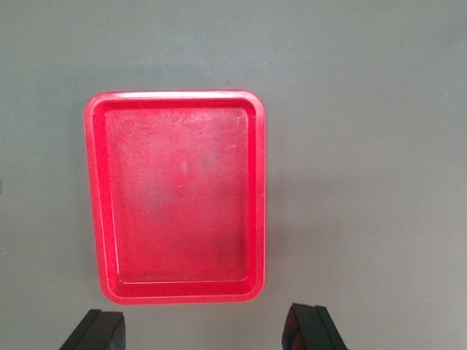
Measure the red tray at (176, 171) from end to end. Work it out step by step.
True size ≈ 33.0 cm
Edges: (174, 91), (178, 302)
Size in pixels = √((178 − 174)² + (302 − 91)²) = 211 px
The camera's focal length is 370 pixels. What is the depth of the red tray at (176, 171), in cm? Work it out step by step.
Distance = focal length × true size / size in pixels = 370 × 33.0 / 211 = 57.9 cm
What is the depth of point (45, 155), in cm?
56.8
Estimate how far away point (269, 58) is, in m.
0.545
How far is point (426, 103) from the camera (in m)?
0.563
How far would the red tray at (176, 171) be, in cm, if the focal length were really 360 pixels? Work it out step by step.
Distance = focal length × true size / size in pixels = 360 × 33.0 / 211 = 56.3 cm
